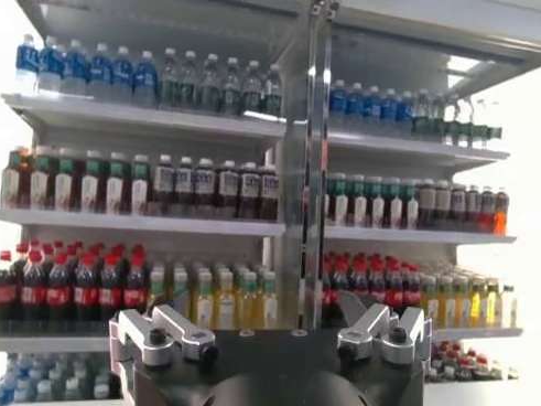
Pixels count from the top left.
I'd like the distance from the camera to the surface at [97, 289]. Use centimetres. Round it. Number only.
104

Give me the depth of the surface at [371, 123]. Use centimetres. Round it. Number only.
144

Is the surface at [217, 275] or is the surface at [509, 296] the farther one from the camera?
surface at [509, 296]

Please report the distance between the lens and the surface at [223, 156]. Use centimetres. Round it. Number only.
146

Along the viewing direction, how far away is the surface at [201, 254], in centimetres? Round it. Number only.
140

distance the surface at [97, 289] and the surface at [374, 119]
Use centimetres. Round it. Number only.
115

